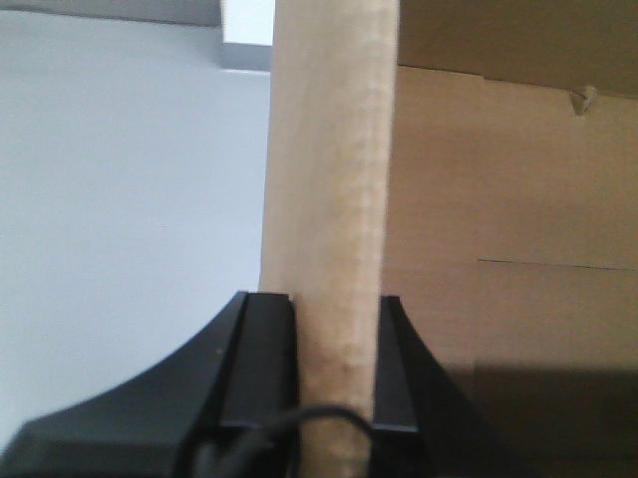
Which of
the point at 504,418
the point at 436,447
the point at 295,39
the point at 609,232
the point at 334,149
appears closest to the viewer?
the point at 436,447

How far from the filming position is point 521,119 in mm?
398

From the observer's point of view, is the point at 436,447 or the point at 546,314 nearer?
the point at 436,447

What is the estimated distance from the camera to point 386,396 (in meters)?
0.07

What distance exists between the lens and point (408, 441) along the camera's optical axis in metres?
0.07

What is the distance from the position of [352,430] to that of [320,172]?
0.04 meters

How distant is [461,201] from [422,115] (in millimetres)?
77

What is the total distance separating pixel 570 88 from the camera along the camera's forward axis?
43.5 cm

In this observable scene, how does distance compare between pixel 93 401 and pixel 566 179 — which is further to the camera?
pixel 566 179

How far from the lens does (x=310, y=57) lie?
4.40 inches

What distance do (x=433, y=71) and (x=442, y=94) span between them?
2.0cm

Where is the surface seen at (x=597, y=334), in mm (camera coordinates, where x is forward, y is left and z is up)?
(413, -241, -97)

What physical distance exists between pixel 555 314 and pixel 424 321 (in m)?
0.12

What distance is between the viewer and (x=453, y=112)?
0.39 m

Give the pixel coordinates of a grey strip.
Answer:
(244,55)

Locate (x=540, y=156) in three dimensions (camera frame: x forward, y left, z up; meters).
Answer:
(0.414, -0.194, 0.052)

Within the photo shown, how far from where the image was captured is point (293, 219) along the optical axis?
119 mm

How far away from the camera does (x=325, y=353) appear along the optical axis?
0.08 m
